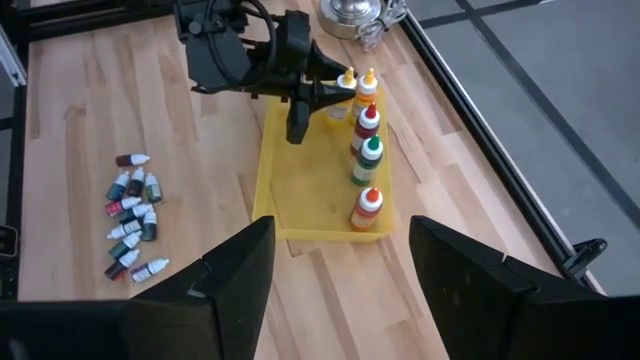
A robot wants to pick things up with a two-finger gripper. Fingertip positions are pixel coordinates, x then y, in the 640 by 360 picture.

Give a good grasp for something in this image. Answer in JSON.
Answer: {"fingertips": [[103, 226], [164, 213]]}

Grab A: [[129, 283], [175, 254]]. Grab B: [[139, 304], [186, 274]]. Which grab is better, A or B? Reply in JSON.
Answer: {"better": "A", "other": "misses"}

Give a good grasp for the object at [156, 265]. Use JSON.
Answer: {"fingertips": [[149, 258], [156, 283]]}

